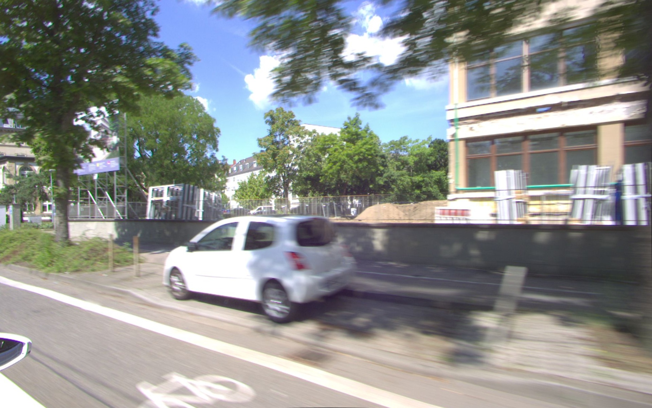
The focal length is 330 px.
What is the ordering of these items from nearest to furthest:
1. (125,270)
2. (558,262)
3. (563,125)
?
(558,262)
(125,270)
(563,125)

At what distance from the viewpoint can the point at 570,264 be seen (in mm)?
6678

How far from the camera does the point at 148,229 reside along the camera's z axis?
579 inches

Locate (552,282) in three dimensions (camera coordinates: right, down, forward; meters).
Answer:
(4.28, 1.30, 6.31)

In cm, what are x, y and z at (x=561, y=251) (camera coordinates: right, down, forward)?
(476, 79, 676)

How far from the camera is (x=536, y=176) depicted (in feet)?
65.1

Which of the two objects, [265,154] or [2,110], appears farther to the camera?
[265,154]

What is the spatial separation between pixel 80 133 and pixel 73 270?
12.8 feet

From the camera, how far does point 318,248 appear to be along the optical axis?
499 cm

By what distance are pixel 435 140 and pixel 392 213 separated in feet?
137

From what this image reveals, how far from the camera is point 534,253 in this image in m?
7.00

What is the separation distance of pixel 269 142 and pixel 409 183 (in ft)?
96.6

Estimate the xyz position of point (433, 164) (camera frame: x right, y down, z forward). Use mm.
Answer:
(21691, -9026, 67791)

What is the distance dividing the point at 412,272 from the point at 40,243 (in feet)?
38.1

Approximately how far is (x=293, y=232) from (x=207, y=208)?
15.0 meters

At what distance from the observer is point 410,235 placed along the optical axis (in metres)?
8.42

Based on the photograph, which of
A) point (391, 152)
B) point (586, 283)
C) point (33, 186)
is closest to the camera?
point (586, 283)

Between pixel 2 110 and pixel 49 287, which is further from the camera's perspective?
pixel 2 110

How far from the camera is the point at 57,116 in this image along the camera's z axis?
1000 centimetres

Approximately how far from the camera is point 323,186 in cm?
5074

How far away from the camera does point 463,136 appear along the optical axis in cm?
1619

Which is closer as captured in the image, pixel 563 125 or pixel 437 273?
pixel 437 273

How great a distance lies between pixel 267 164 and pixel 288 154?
20.6 feet
